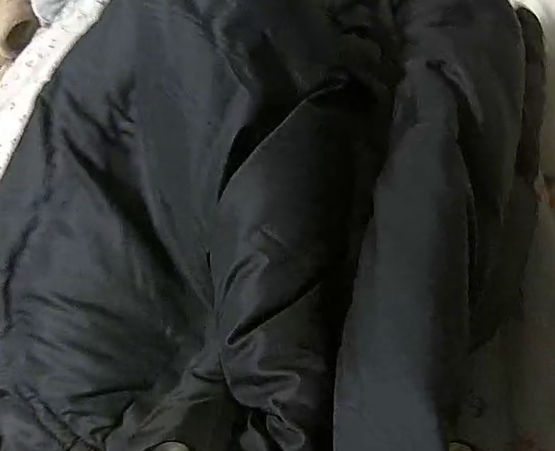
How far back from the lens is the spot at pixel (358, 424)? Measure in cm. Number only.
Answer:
8.3
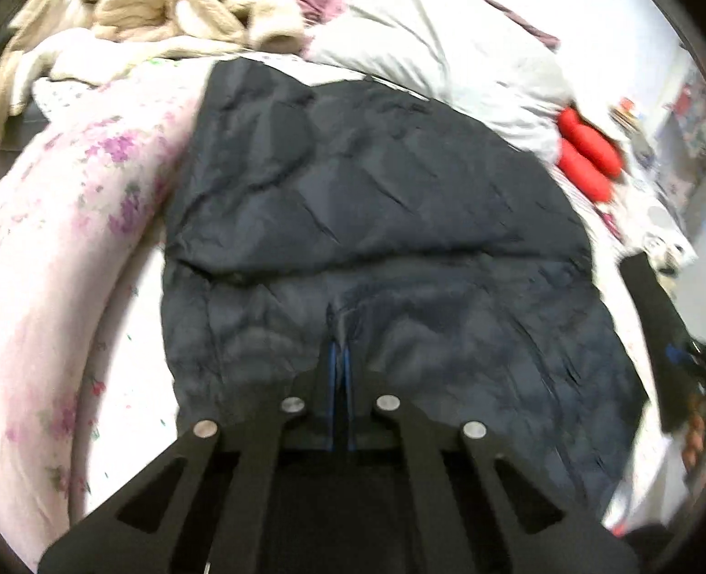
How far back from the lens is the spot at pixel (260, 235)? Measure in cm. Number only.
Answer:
16.0
